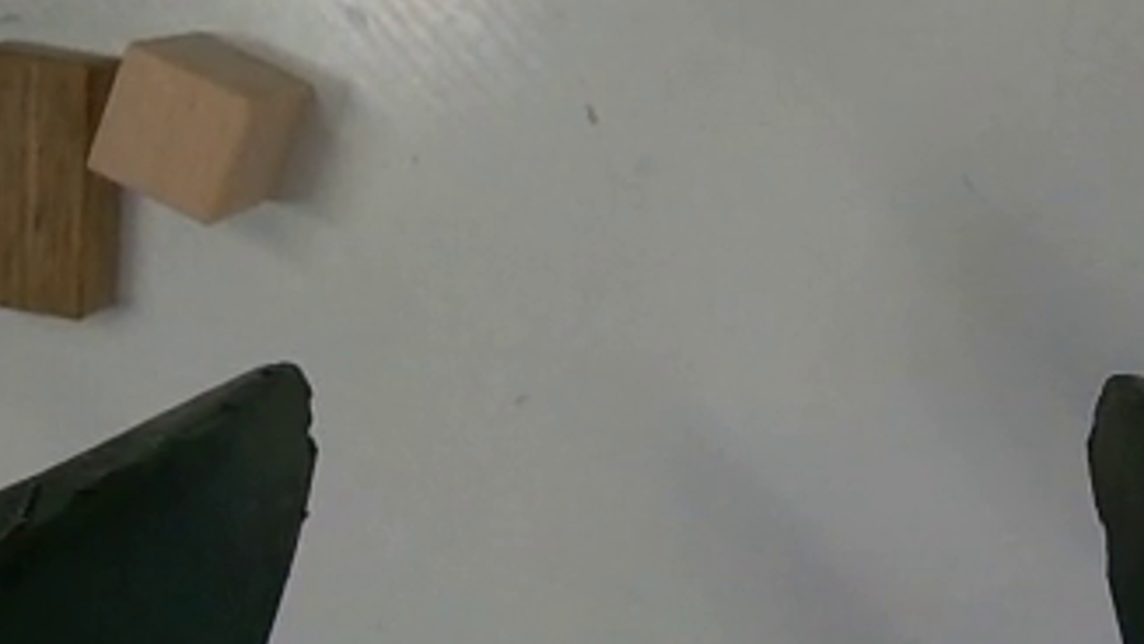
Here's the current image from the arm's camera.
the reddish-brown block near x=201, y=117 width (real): 38 millimetres
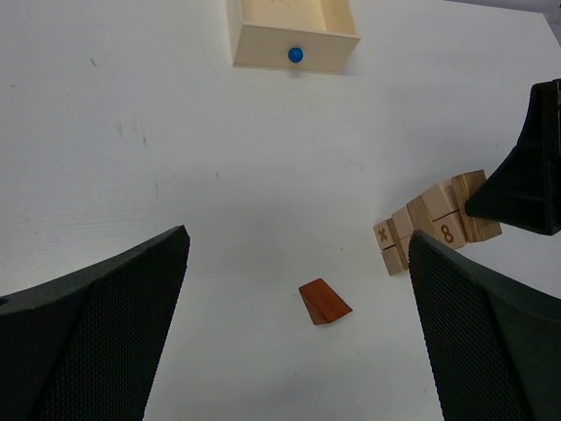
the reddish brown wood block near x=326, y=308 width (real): 34 millimetres
